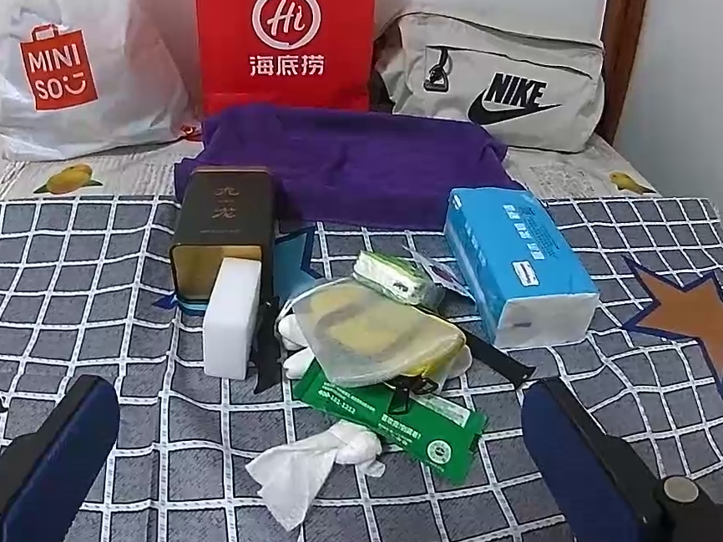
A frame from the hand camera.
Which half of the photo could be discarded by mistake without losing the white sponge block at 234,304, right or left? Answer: Right.
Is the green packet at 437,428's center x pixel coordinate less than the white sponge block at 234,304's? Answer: No.
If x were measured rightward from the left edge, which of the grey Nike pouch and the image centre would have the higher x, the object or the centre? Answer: The object.
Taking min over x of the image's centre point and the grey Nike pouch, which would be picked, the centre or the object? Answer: The centre.
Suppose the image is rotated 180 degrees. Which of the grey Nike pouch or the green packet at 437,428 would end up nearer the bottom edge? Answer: The grey Nike pouch.
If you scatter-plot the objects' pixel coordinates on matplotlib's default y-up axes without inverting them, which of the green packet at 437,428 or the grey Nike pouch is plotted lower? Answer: The grey Nike pouch.
